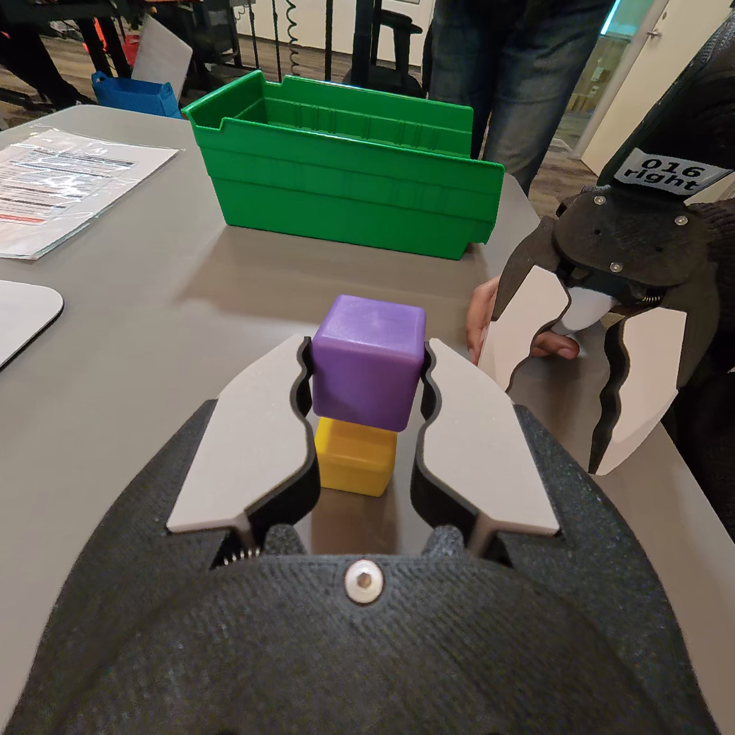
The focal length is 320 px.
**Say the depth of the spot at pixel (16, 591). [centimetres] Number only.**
14

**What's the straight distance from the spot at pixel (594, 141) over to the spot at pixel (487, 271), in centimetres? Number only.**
397

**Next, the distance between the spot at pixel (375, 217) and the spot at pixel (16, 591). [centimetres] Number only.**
35

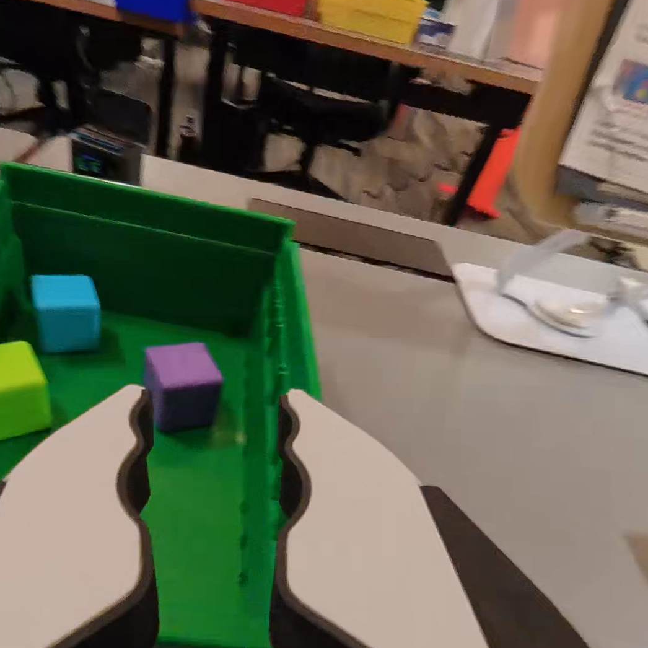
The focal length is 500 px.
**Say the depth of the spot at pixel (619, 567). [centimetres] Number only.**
35

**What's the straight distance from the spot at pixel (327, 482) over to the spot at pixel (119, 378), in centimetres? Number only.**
29

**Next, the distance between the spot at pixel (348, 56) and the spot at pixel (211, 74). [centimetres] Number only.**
49

